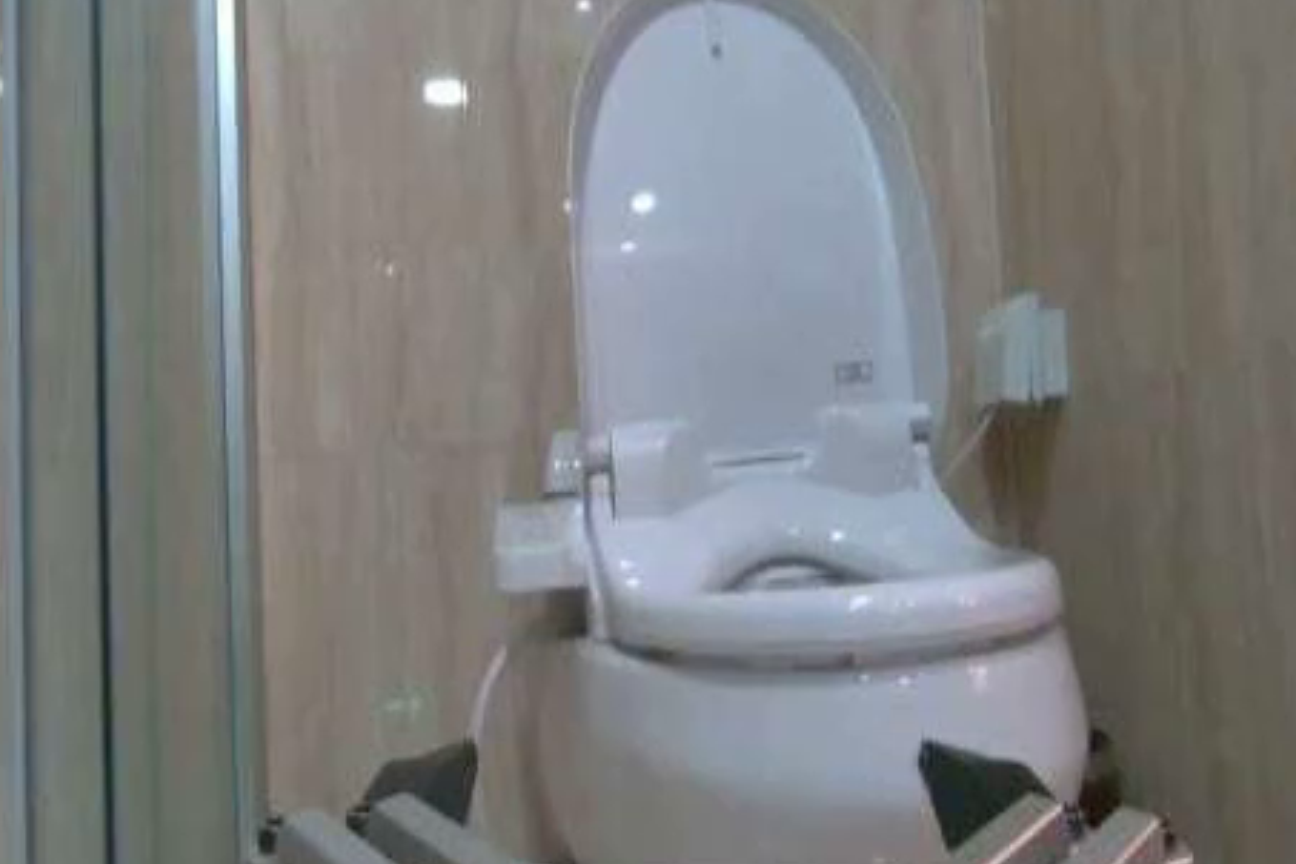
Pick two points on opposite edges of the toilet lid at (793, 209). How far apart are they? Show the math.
Physical size: about 39.0 cm
Opposite edges: (573, 219), (925, 204)
Size in the image = sqrt((925 - 573)^2 + (219 - 204)^2) = 352 px
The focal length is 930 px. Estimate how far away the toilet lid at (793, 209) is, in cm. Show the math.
Depth = focal length * physical size / size in the image = 930 * 39.0 / 352 = 103.0 cm
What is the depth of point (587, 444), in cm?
94.0
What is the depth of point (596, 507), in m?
0.931
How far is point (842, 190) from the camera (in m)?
1.059
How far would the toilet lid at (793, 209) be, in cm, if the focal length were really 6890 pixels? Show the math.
Depth = focal length * physical size / size in the image = 6890 * 39.0 / 352 = 763.4 cm
